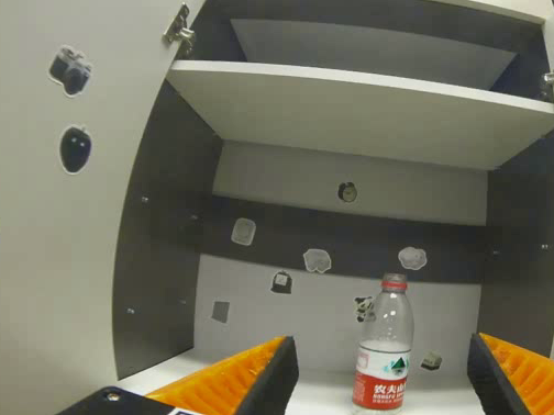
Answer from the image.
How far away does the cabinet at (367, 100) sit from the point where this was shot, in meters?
Depth: 0.379 m.
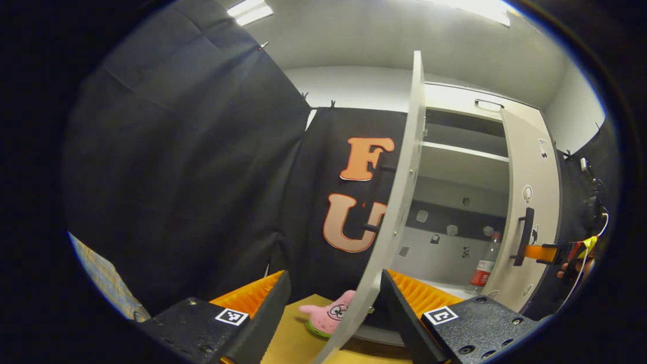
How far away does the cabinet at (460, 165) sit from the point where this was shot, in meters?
Depth: 0.473 m.
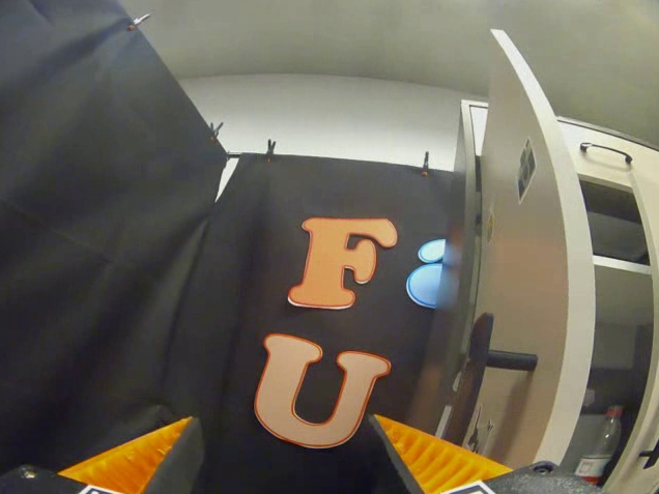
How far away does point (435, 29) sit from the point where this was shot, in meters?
Depth: 1.423 m.
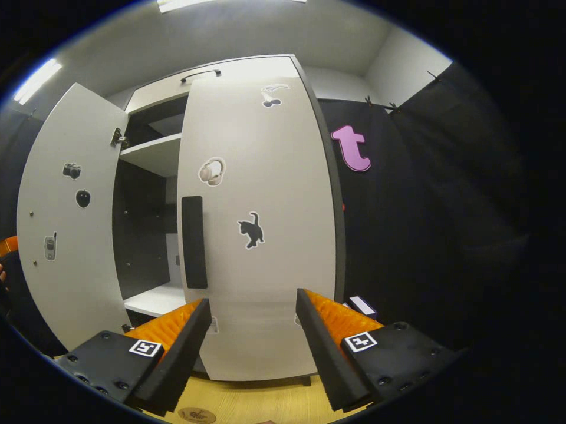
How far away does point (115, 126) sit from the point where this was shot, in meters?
Depth: 0.290 m.
